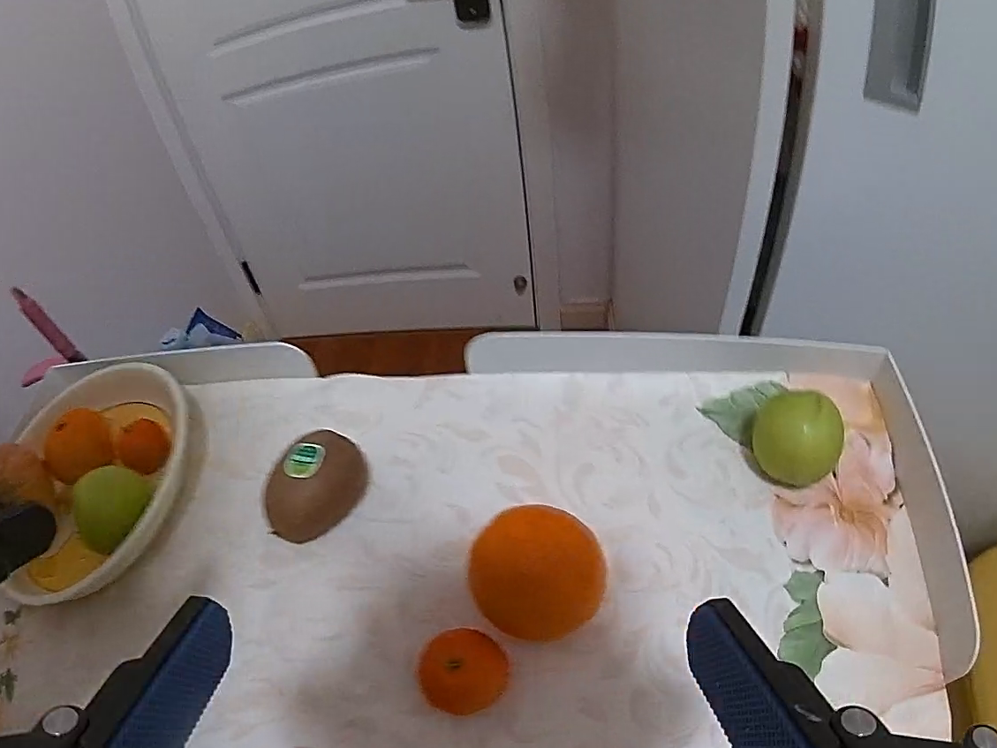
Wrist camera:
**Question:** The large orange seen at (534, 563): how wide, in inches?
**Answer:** 2.2 inches

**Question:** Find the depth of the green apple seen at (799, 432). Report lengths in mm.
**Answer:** 227 millimeters

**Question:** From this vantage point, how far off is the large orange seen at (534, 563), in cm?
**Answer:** 20.9 centimeters

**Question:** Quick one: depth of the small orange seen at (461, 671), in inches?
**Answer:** 8.1 inches

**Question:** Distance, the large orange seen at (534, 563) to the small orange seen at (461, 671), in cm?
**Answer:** 5.3 centimeters

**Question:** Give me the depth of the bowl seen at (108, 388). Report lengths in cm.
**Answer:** 36.0 centimeters

